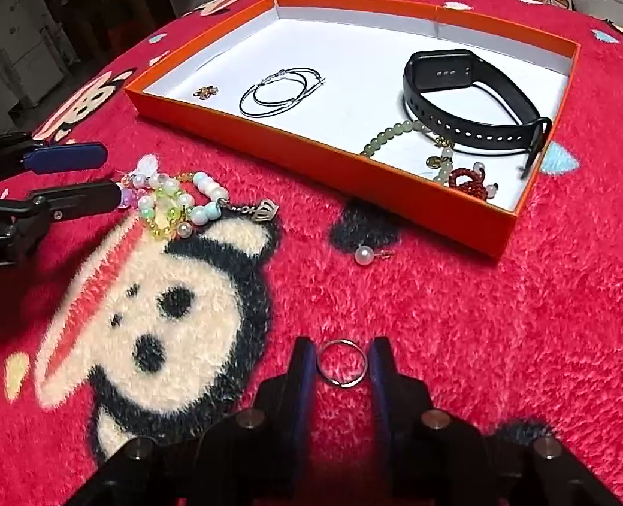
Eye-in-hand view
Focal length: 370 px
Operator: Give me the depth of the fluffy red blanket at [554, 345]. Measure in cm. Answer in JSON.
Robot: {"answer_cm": 11.3}
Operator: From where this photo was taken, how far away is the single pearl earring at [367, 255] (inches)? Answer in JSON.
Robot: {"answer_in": 5.8}
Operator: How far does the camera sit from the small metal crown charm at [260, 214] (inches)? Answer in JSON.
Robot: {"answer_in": 7.0}
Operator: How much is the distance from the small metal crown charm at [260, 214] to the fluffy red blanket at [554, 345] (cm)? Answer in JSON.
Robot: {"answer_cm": 14.3}
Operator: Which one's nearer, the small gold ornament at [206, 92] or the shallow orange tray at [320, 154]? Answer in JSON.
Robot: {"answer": "shallow orange tray"}
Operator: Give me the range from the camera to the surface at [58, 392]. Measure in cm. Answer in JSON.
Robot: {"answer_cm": 14.4}
